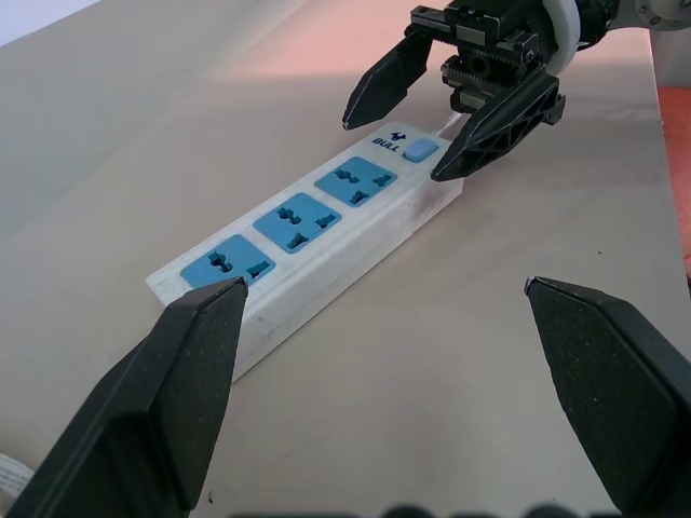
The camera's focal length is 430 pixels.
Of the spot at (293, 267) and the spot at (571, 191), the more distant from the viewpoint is the spot at (571, 191).
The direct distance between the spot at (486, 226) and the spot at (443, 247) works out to 1.1 inches.
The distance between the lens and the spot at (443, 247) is 8.8 inches.
